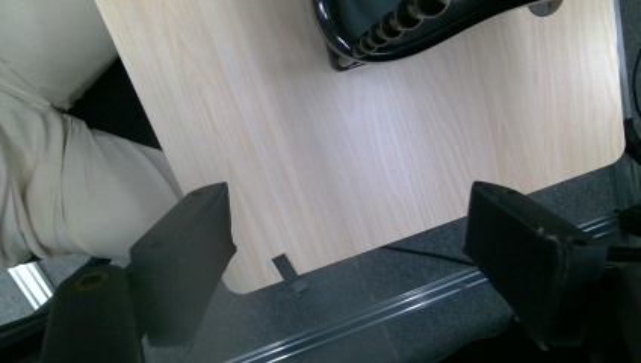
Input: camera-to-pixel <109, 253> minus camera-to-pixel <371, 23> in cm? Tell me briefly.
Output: Something like 21.0 cm.
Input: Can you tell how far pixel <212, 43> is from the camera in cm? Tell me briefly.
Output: 38.6 cm.
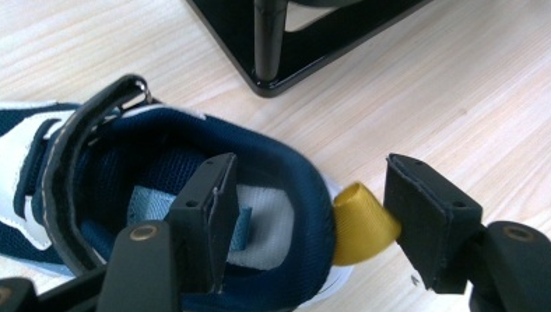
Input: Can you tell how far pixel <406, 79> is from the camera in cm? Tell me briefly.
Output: 22.4 cm.
